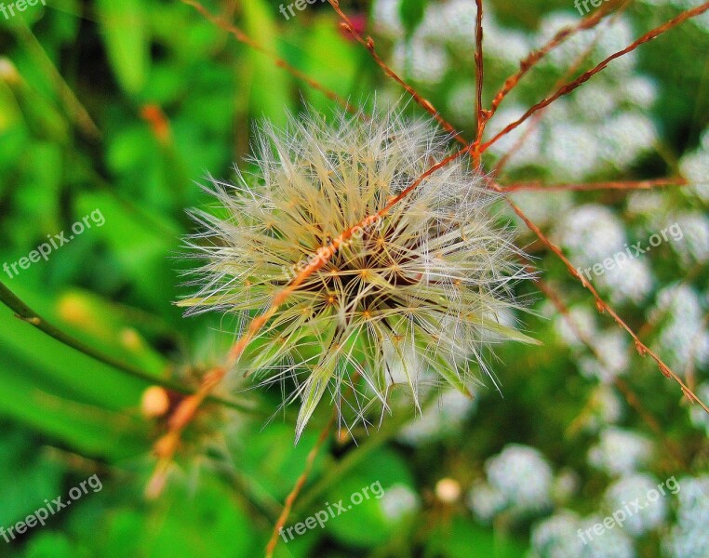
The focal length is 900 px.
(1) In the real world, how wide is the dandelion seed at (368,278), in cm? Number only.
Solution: 3.8
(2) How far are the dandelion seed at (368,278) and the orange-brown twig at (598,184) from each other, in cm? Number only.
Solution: 2.6
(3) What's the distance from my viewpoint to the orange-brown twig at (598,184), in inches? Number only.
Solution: 3.7
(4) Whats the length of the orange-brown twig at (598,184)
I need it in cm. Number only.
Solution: 2.0
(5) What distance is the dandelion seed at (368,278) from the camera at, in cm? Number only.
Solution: 9.6
